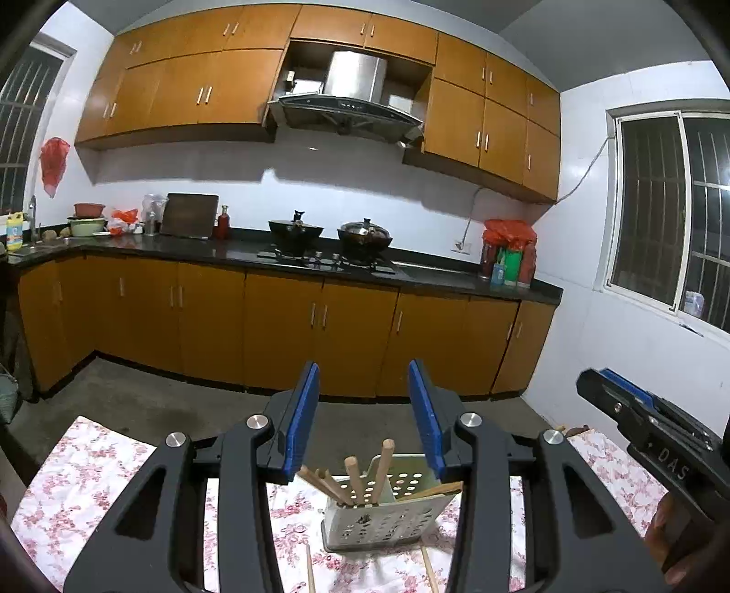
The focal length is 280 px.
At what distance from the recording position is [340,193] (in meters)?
1.792

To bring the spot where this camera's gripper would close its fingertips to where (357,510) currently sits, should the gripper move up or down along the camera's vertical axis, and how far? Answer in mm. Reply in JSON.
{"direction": "down", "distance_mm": 164}

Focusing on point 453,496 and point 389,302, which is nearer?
point 453,496

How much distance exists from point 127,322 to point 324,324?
120.1 centimetres

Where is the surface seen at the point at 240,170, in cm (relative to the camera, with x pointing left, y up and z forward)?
(83.3, 85.1, 163.8)

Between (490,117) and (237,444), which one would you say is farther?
(490,117)

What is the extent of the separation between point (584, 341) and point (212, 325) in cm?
217.0

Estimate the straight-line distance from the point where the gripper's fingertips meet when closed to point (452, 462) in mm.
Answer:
70

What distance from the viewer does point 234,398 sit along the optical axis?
1378 millimetres

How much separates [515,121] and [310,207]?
1.557 meters

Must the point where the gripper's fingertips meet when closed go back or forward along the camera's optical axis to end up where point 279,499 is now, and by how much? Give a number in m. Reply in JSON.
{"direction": "forward", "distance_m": 0.185}

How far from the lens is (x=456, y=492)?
22.9 centimetres

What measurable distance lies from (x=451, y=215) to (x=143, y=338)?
221.6 cm

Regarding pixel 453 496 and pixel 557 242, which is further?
pixel 557 242

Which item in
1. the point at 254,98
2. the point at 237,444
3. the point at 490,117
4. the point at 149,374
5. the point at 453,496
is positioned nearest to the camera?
the point at 237,444

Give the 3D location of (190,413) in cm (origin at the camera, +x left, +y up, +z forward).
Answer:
(88.9, -60.0, 115.3)

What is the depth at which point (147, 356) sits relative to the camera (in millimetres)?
1285

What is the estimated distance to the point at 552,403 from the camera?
151.8 centimetres

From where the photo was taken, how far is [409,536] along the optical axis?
0.864 feet

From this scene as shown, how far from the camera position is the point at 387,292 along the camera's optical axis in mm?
1411

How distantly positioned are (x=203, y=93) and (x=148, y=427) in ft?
6.019

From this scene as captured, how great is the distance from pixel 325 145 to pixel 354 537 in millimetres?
1961

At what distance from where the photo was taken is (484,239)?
6.419ft

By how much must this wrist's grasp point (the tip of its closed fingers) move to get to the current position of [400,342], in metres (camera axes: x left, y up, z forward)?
(-0.196, -0.213, 1.369)

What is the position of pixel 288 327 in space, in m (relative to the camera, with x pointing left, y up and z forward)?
(0.381, -0.157, 1.376)

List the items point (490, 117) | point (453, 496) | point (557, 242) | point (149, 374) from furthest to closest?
point (557, 242) → point (490, 117) → point (149, 374) → point (453, 496)

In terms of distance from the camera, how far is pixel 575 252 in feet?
4.935
